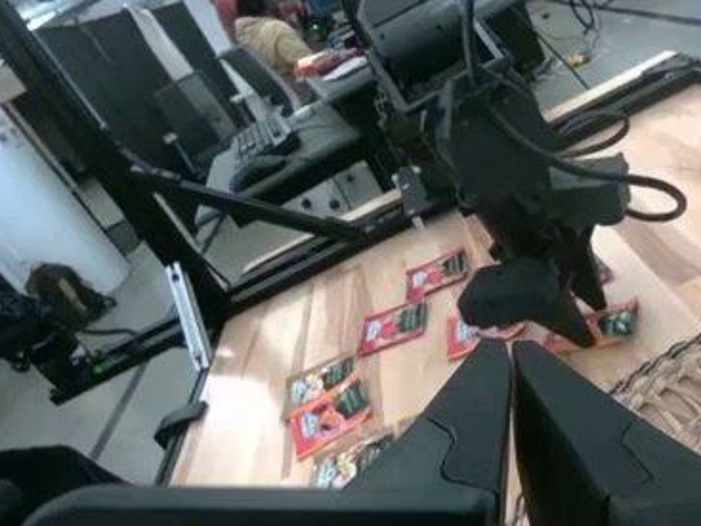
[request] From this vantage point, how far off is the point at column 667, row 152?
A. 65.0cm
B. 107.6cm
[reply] A
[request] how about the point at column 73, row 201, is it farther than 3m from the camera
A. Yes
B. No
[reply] A
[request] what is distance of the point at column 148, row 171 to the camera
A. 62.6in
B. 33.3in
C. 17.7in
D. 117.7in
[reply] B
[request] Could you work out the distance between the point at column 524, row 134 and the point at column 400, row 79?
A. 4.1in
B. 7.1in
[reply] A
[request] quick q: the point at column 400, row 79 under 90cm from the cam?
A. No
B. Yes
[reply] B
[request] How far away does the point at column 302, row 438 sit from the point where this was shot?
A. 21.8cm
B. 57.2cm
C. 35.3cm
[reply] B
